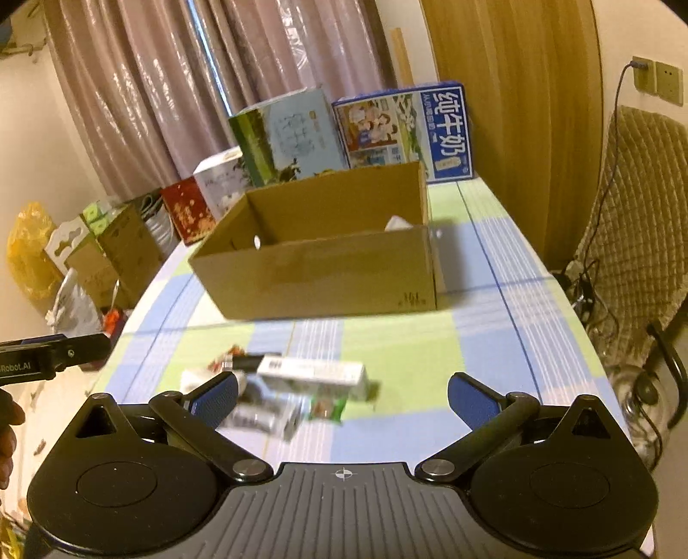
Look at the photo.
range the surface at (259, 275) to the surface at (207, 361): 159mm
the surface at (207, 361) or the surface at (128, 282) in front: The surface at (207, 361)
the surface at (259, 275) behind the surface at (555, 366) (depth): 121mm
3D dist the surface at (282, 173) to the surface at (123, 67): 1439mm
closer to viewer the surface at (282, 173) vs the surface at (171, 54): The surface at (282, 173)
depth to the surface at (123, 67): 1045mm
